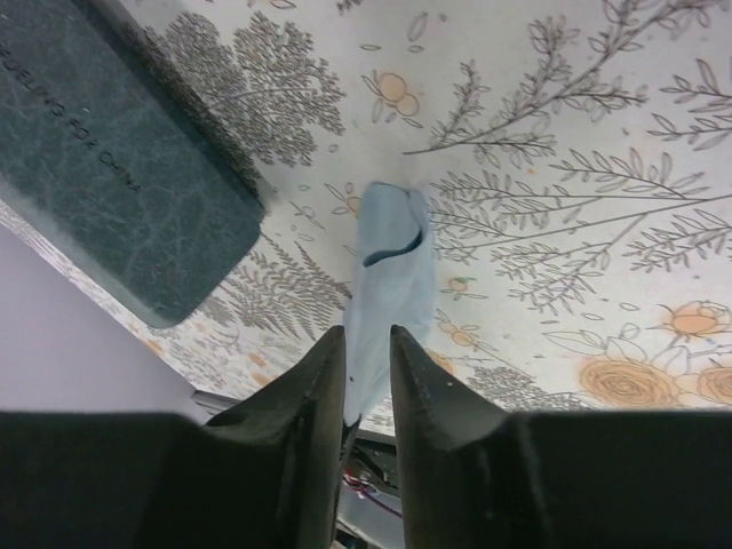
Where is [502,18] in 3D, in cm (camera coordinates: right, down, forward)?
(3.5, -6.9, 11.8)

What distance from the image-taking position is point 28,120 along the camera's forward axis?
0.152 meters

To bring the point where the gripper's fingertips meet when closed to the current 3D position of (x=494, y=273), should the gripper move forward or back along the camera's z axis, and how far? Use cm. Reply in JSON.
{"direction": "forward", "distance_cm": 4.0}

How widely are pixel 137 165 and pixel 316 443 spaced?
156 mm

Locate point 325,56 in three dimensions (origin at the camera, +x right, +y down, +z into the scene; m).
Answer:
(-0.015, -0.076, 0.152)

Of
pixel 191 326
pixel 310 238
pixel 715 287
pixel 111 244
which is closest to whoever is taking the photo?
pixel 715 287

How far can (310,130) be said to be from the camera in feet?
0.590

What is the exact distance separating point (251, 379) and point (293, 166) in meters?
0.343

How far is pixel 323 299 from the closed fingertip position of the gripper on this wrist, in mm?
131

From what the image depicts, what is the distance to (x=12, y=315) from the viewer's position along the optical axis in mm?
591

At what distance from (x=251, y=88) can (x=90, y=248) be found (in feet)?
0.283

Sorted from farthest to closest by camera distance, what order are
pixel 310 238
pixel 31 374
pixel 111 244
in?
pixel 31 374
pixel 310 238
pixel 111 244

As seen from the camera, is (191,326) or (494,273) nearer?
(494,273)

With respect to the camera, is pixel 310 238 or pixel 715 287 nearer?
pixel 715 287

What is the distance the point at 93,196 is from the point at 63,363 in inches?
23.42

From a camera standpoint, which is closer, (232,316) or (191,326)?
(232,316)

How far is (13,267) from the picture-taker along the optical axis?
594 millimetres

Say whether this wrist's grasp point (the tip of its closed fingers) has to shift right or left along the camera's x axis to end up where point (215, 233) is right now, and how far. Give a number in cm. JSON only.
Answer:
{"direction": "left", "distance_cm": 6.5}

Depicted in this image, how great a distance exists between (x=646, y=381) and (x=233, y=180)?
0.693ft

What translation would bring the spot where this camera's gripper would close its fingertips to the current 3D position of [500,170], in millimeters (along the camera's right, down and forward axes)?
(46, -56, 2)

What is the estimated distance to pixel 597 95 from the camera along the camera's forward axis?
12.0 cm

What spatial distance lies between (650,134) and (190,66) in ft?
0.565

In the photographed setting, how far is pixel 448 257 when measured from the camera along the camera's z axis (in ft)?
0.643

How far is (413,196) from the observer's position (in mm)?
179

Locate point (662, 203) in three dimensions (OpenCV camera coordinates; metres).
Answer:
(0.088, -0.023, 0.133)

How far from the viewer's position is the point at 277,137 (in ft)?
0.632

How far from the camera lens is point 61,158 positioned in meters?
0.157
